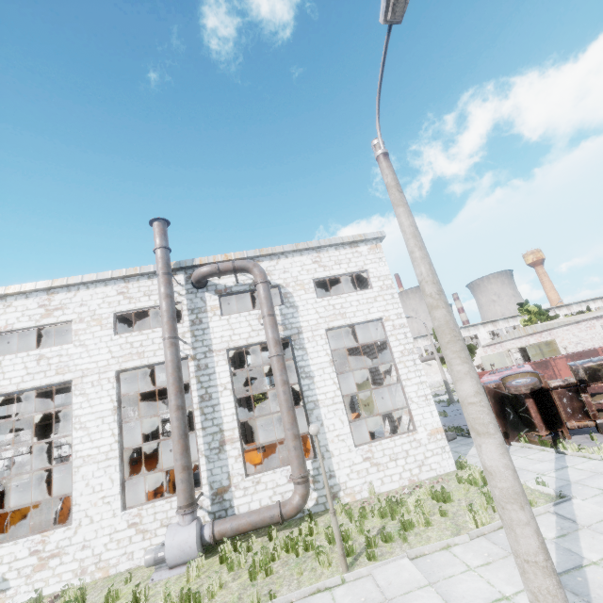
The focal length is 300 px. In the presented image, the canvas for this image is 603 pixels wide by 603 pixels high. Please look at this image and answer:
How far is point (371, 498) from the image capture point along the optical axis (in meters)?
11.6

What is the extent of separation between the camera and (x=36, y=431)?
2623 cm

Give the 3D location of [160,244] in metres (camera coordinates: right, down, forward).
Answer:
(-6.09, -2.46, 13.03)

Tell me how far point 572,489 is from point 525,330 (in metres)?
24.7

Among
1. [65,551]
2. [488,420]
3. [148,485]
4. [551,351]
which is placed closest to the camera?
[488,420]

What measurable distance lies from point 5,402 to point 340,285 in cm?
3217

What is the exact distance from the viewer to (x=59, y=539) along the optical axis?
10500 millimetres

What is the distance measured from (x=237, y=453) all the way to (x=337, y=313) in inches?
286

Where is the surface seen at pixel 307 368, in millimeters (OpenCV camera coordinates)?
(269, 2961, 13250)

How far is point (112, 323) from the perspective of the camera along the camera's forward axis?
12992mm

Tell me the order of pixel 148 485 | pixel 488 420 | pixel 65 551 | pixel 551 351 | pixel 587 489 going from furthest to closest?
1. pixel 551 351
2. pixel 148 485
3. pixel 65 551
4. pixel 587 489
5. pixel 488 420

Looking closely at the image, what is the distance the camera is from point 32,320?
500 inches

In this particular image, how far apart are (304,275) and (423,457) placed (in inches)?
371

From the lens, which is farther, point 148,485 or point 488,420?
point 148,485

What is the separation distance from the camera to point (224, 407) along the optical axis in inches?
488

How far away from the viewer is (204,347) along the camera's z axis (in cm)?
1309

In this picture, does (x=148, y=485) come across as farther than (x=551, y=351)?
No

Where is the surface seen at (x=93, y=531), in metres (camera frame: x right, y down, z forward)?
(-7.35, 8.15, 10.66)

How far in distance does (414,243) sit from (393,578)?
7336 millimetres

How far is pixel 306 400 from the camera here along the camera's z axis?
1281cm

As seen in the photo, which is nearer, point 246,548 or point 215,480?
point 246,548

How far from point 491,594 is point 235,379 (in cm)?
2583

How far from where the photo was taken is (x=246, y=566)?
28.9 feet
